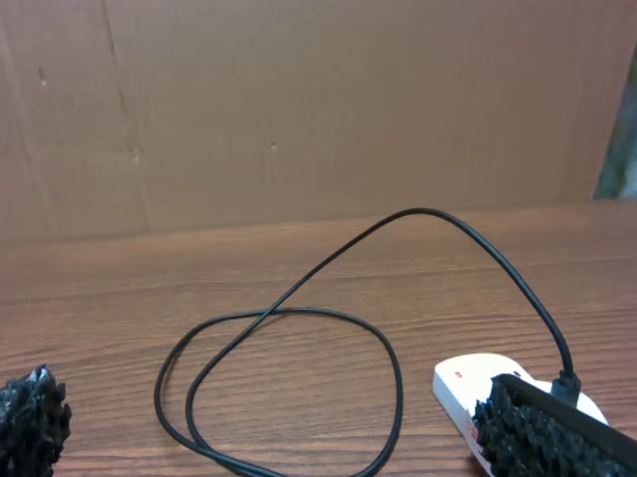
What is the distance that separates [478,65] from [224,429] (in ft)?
1.744

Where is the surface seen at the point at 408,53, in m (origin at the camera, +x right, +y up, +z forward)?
(0.114, 0.237, 0.561)

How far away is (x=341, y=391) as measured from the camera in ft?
1.106

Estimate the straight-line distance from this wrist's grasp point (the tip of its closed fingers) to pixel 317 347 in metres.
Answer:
0.295

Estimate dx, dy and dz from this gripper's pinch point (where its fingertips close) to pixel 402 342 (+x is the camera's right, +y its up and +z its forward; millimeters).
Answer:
(82, -57, 294)

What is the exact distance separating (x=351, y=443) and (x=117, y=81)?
503mm

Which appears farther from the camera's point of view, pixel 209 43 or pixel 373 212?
pixel 373 212

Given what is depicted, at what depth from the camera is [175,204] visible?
61.0 cm

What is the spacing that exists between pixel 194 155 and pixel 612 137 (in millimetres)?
588

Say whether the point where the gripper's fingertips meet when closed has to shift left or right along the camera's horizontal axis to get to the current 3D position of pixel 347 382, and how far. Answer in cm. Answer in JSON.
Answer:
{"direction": "right", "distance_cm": 3.1}

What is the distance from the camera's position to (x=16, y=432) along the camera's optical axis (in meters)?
0.072

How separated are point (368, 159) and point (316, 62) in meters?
0.149

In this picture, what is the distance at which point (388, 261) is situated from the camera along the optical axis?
518mm

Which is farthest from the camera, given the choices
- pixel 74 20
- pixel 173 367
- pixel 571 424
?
pixel 74 20

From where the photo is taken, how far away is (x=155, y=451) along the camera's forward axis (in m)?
0.288

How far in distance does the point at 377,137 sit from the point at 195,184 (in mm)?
263

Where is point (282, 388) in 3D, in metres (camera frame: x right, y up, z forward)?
(-0.029, -0.119, 0.339)

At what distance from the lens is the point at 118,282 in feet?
1.610

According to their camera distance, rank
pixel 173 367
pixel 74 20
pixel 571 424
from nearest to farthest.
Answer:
1. pixel 571 424
2. pixel 173 367
3. pixel 74 20

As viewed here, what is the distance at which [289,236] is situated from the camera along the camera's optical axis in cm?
59.3

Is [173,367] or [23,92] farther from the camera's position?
[23,92]

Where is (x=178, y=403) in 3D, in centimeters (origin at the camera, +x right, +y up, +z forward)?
(-10.9, -12.9, 32.7)

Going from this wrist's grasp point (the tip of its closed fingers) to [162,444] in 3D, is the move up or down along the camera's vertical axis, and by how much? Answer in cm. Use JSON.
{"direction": "down", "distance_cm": 11.1}

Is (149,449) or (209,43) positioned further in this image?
(209,43)

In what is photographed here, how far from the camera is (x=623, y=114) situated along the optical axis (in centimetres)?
62.8

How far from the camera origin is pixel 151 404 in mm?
326

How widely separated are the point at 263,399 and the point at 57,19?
1.670ft
